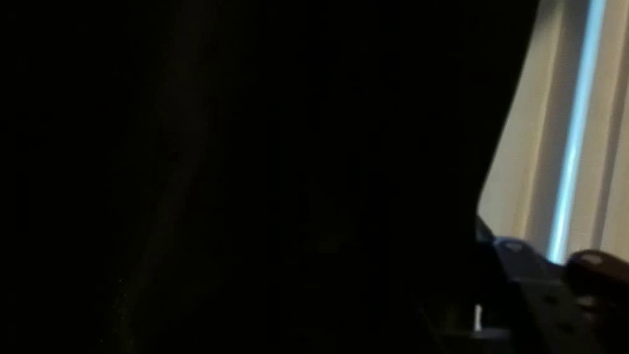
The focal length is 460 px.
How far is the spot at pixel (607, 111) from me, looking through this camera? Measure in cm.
About 22.9 cm from the camera.

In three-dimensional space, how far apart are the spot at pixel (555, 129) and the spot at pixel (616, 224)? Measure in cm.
Looks like 5.5 cm.

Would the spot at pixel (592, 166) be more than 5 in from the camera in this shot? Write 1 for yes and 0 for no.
1

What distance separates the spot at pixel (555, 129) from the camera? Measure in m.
0.235 m.

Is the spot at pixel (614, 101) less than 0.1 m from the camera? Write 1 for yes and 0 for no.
0

